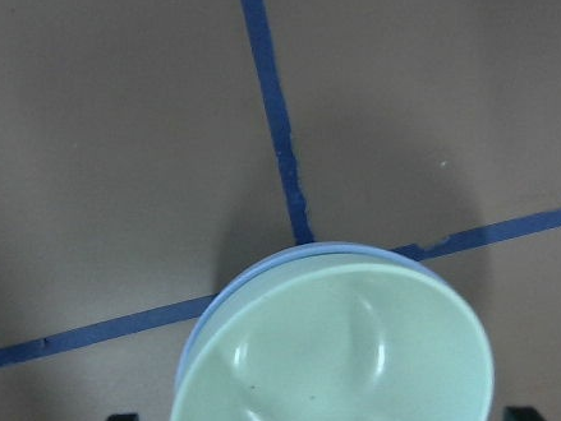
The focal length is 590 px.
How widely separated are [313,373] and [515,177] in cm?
14.0

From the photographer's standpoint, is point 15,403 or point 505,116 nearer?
point 505,116

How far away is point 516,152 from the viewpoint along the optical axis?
29.3 cm

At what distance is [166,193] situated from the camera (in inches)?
11.38

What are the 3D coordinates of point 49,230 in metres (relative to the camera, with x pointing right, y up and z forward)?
(-0.113, -0.010, 0.290)

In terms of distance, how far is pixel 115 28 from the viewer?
270mm

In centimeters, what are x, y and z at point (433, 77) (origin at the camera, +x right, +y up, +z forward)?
(7.3, 6.3, 28.3)

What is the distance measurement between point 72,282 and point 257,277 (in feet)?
0.328

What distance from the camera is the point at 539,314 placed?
0.315 meters

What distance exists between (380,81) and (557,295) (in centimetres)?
14.7

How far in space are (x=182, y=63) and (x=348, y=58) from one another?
77 mm

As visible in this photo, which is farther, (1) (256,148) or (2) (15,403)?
(2) (15,403)

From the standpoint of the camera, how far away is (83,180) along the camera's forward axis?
285 millimetres

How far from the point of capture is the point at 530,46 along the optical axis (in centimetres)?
28.2

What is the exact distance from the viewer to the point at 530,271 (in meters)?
0.309

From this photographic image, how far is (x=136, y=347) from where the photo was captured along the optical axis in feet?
1.007

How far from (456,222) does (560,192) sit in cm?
5.4

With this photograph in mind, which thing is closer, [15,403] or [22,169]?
[22,169]

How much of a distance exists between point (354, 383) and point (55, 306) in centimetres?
15.6

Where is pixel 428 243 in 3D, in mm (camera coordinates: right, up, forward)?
(75, -17, 303)

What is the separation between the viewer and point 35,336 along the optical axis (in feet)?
0.991
